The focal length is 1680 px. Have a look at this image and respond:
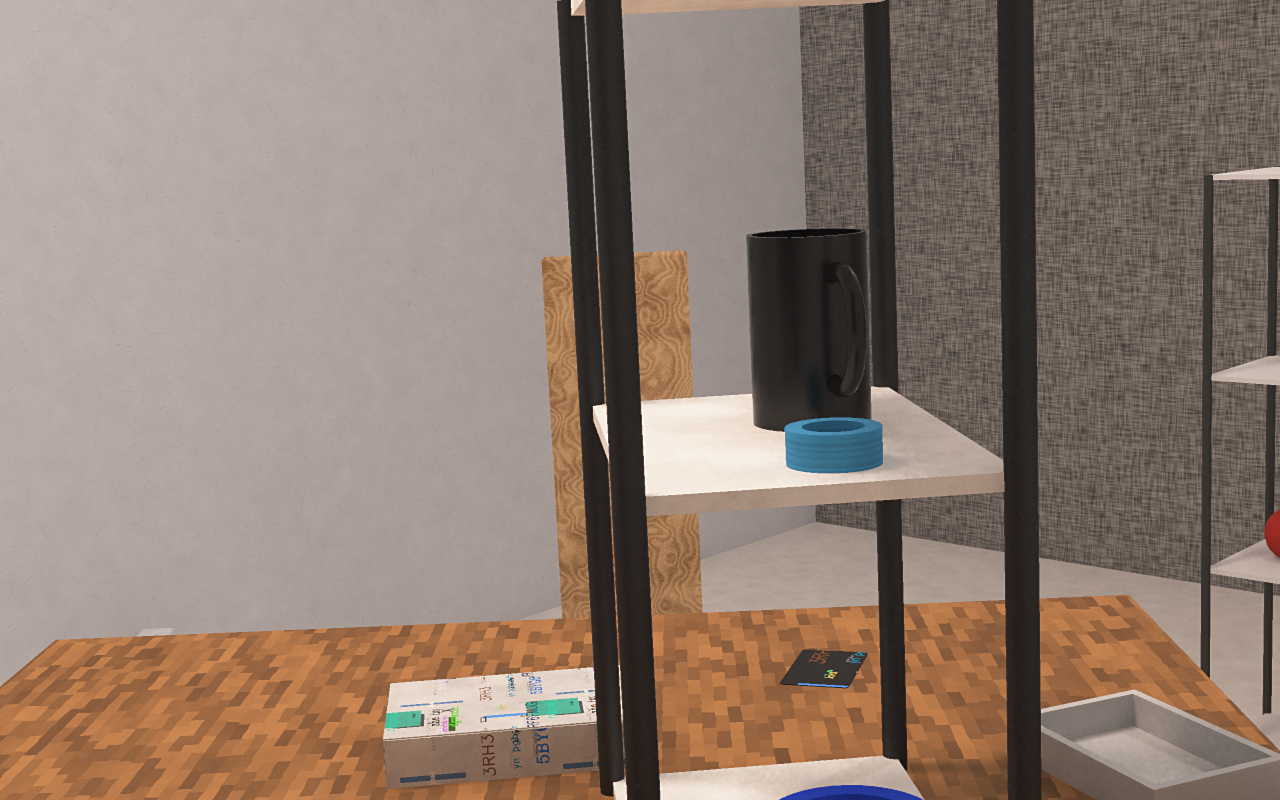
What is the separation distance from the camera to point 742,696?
1.27 metres

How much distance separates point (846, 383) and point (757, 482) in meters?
0.12

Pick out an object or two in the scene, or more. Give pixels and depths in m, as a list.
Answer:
- mug (808, 325): 0.920 m

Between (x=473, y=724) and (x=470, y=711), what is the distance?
0.03m

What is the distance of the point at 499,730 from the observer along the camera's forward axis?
1128 millimetres

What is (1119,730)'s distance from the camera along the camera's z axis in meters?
1.16

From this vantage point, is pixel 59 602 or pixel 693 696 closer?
pixel 693 696

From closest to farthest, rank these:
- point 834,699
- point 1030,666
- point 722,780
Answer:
point 1030,666 → point 722,780 → point 834,699

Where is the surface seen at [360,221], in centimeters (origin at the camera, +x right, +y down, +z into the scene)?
(-67.9, -43.4, 407.4)

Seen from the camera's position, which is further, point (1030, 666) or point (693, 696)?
point (693, 696)

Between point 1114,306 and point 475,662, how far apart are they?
3.59 m

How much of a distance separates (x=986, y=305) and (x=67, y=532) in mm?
2667

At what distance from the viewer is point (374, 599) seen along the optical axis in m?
4.20

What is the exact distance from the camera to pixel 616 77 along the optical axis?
75.0 centimetres

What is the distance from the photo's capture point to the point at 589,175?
1.03 m

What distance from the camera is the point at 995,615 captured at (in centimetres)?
144.2

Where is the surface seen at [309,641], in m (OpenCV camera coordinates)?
(-0.289, 0.211, 1.465)

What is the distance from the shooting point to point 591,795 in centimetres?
109.8
